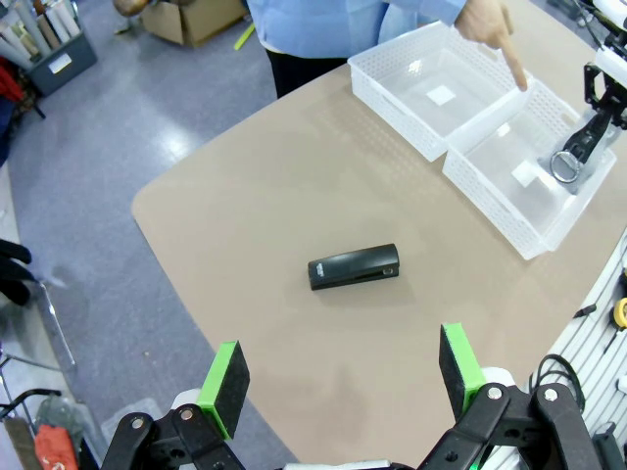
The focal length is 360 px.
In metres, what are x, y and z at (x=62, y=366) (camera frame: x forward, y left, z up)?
(1.273, 1.171, -0.583)

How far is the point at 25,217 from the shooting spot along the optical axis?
1.59 meters

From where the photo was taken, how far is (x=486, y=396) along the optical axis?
86 millimetres

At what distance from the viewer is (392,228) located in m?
0.50

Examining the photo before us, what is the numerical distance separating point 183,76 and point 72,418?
6.330 feet

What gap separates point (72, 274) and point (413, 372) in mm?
1672

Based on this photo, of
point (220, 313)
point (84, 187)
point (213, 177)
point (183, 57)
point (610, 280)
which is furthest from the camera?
point (183, 57)

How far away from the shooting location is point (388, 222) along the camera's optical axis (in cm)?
50.4

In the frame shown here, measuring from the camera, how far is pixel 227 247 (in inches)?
19.50

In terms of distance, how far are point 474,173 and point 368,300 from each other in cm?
22.8

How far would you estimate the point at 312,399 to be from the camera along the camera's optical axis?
0.42 meters

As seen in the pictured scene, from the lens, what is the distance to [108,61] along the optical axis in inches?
81.97

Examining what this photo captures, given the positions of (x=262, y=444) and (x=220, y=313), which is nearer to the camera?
(x=220, y=313)

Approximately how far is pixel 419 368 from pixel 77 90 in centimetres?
270.5

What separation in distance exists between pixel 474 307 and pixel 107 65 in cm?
274.6

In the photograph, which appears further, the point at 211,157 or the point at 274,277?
the point at 211,157

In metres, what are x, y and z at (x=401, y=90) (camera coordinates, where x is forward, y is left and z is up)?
(0.597, -0.156, 0.274)

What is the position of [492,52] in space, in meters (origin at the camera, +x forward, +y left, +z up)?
(0.567, -0.347, 0.369)

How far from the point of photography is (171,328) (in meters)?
1.36

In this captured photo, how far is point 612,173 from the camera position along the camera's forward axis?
0.53 m

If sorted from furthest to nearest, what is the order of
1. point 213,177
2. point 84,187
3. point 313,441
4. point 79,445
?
1. point 84,187
2. point 79,445
3. point 213,177
4. point 313,441

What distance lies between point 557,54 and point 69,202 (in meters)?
2.21

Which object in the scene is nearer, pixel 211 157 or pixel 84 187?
pixel 211 157
